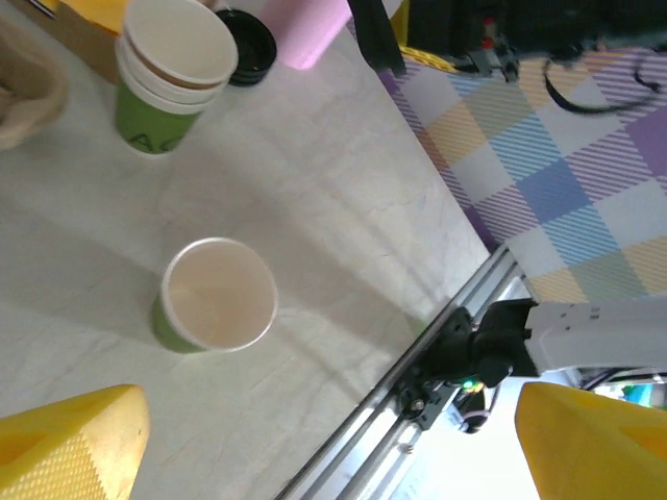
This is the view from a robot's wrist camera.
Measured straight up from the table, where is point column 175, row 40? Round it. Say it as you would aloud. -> Six inches
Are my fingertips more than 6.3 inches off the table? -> Yes
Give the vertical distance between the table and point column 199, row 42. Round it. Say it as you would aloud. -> Six inches
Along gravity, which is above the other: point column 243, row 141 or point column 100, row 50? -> Point column 100, row 50
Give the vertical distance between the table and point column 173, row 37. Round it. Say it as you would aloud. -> Six inches
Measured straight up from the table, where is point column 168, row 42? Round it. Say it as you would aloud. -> Six inches
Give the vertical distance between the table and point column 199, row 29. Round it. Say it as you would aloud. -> Six inches
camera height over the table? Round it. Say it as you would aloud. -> Sixteen inches
